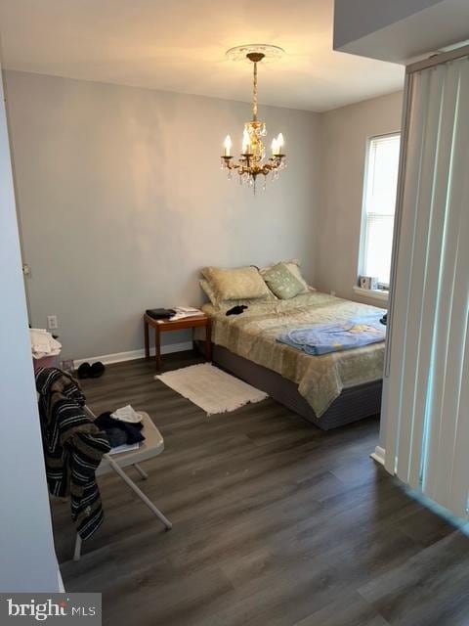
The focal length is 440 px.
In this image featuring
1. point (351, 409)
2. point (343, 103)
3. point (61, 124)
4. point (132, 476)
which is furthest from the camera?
point (343, 103)

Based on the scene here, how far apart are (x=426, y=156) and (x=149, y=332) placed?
324 cm

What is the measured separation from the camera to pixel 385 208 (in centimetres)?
465

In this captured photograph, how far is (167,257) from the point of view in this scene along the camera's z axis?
455 centimetres

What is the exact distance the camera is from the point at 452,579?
1855mm

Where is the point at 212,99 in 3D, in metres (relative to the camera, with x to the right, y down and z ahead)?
(-0.23, -2.19, 4.47)

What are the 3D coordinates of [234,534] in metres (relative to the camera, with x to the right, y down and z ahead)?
(0.00, 1.07, 2.11)

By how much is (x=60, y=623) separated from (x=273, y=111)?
16.0 feet

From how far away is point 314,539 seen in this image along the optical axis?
2.08m

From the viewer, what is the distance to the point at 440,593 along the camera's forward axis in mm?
1788

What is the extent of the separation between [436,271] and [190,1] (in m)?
1.93

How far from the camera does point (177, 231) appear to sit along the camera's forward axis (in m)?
4.55

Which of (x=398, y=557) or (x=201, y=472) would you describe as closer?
(x=398, y=557)

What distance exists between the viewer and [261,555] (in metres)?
1.98

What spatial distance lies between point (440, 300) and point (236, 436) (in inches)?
64.0

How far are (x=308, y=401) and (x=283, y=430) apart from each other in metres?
0.27

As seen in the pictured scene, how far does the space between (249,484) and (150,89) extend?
3.62 m

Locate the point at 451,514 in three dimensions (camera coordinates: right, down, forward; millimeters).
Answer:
(1119, 1039, 2244)

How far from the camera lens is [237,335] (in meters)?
3.96

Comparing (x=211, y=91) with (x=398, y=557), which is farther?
(x=211, y=91)

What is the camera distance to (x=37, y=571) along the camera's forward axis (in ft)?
5.10

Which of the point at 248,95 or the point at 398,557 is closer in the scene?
the point at 398,557

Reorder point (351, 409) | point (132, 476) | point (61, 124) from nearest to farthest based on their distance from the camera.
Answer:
point (132, 476) < point (351, 409) < point (61, 124)
